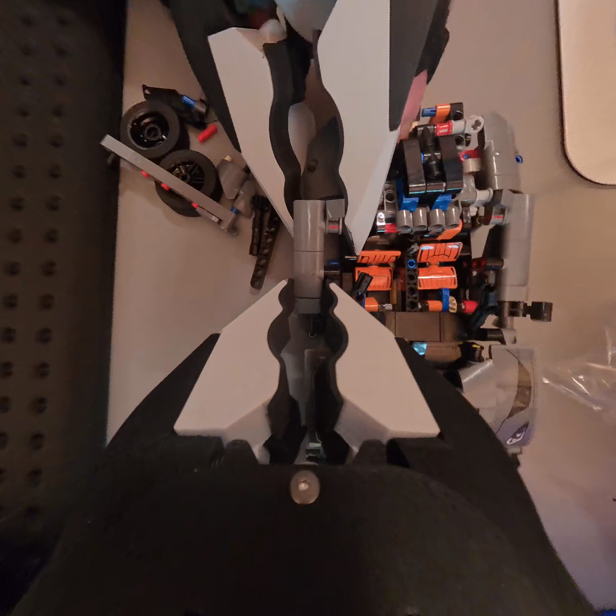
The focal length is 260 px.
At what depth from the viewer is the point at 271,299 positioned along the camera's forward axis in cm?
11.3

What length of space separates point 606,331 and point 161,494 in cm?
26.7

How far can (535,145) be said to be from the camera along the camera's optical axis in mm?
188

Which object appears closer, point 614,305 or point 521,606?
point 521,606

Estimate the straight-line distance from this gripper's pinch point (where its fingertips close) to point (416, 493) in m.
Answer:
0.12

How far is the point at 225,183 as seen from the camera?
7.04 inches

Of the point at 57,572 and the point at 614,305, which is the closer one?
the point at 57,572

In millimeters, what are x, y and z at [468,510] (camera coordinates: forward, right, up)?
(47, 29, -36)

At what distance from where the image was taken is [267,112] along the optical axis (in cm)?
11.0

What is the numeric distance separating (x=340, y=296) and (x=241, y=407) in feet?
0.22

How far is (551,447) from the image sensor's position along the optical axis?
17.3 centimetres

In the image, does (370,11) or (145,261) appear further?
(145,261)

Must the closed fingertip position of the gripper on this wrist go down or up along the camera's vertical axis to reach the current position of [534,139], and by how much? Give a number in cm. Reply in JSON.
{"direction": "up", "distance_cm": 10.7}

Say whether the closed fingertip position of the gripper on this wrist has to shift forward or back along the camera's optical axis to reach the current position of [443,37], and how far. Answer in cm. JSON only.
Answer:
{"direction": "back", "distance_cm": 5.6}

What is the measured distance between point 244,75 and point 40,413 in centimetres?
21.9

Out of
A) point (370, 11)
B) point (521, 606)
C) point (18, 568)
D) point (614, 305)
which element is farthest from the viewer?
point (614, 305)

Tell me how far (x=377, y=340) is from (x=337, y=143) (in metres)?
0.12

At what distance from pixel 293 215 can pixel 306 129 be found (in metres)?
0.06

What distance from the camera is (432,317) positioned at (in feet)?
0.47

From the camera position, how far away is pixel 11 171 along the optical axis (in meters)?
0.17

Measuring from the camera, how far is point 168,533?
43 mm

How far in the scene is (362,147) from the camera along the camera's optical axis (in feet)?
0.35

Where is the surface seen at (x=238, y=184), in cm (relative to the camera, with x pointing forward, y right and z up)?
(17.9, -4.8, 8.6)

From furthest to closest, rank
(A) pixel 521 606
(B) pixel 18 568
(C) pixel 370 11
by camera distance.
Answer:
(B) pixel 18 568 → (C) pixel 370 11 → (A) pixel 521 606

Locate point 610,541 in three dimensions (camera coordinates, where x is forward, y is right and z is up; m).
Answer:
(0.168, 0.197, -0.152)

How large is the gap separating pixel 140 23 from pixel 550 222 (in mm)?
340

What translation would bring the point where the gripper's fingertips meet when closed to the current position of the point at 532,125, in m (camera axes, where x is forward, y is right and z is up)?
(0.036, 0.163, 0.118)
